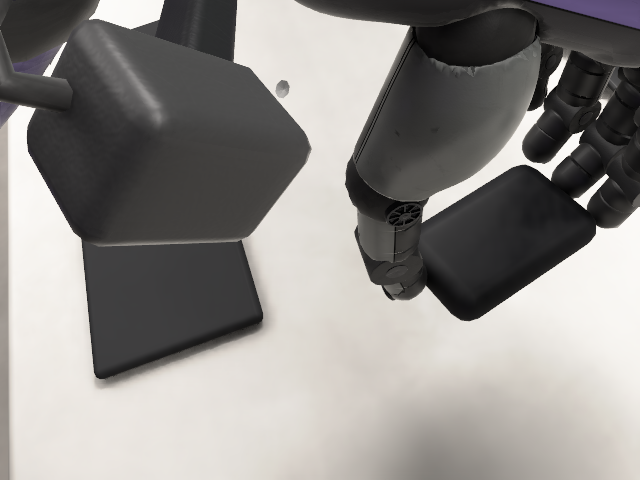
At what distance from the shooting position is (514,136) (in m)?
0.568

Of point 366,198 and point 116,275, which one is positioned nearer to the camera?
point 366,198

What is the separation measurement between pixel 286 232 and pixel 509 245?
9.84 inches

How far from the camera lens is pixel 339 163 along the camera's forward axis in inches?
22.98

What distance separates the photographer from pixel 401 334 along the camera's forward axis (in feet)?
1.558

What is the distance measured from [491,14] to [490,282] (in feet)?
0.604

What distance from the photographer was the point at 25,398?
496 mm

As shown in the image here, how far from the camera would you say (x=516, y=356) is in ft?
1.479

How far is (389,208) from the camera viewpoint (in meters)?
0.247

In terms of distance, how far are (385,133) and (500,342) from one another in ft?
0.951

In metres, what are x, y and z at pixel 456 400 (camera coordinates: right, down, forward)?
(0.103, 0.121, 0.440)

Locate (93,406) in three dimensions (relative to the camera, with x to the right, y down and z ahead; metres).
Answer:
(-0.187, 0.138, 0.482)

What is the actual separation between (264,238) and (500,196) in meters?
0.248

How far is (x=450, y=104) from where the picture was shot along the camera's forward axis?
0.646 ft

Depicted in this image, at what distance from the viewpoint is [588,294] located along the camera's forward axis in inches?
18.47

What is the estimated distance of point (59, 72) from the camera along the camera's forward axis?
5.8cm

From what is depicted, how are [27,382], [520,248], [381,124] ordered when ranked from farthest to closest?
[27,382], [520,248], [381,124]

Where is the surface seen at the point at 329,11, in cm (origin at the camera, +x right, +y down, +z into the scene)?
(0.3, -7.0, 17.8)

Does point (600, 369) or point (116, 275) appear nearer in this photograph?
point (600, 369)

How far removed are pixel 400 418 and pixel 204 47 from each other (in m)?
0.406

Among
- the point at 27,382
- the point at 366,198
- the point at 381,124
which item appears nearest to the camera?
the point at 381,124

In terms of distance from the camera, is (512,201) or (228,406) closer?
(512,201)

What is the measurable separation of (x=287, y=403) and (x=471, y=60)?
33.6 centimetres
